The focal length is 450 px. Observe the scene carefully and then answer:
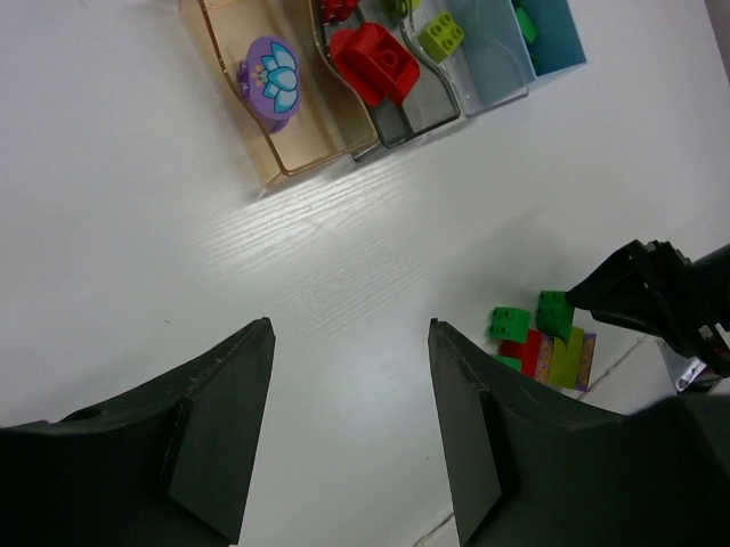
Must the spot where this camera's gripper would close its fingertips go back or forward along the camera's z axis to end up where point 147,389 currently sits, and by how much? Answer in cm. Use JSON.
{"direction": "back", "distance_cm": 6.0}

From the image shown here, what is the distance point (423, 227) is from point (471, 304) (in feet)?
0.30

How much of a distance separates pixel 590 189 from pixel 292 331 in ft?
1.25

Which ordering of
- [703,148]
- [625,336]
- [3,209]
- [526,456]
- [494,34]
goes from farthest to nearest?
[703,148]
[625,336]
[494,34]
[3,209]
[526,456]

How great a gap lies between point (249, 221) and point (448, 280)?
0.19m

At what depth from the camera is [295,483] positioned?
361mm

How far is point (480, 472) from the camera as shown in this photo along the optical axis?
81mm

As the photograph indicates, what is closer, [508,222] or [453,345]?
[453,345]

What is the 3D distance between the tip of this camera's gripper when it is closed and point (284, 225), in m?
0.23

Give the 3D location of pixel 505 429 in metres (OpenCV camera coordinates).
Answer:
(0.020, 0.023, 0.066)

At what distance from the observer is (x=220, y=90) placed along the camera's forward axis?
0.35 metres

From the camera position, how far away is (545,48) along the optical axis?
1.453ft

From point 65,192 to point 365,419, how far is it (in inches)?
11.32

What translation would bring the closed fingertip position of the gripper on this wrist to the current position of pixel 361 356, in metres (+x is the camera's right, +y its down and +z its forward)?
(-0.001, 0.053, 0.239)

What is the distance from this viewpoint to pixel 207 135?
0.34 meters

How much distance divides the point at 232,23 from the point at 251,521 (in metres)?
0.39

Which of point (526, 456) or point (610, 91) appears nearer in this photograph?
point (526, 456)

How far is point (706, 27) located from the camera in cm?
62.7

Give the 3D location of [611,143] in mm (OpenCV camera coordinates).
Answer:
(293, -158, 535)

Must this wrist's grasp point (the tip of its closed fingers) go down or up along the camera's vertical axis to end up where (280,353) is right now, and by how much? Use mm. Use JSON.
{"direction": "down", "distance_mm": 46}

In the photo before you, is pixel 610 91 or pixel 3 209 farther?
pixel 610 91

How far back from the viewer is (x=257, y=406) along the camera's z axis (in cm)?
12.9

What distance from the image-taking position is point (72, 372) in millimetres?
300

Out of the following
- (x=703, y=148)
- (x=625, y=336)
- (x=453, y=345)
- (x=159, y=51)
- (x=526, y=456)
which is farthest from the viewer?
(x=703, y=148)

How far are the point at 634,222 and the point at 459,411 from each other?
0.55m

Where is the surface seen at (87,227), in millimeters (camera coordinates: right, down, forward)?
(-195, -32, 306)

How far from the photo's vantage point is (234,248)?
347 mm
